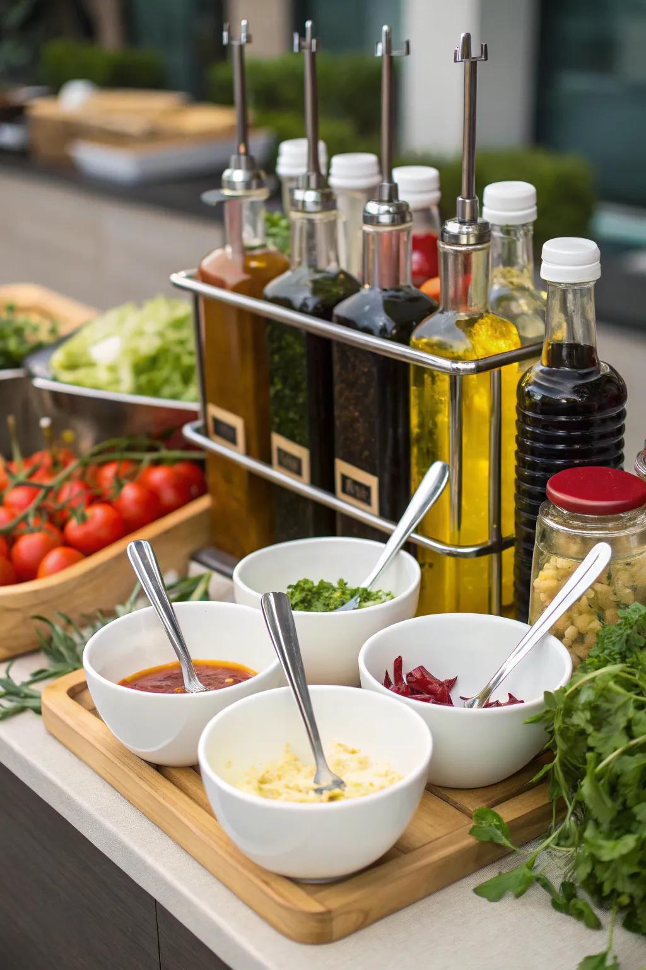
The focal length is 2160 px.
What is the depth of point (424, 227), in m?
1.554
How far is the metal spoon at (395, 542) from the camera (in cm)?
142.5
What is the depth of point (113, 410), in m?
1.755
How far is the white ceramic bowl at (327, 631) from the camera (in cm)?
143.8
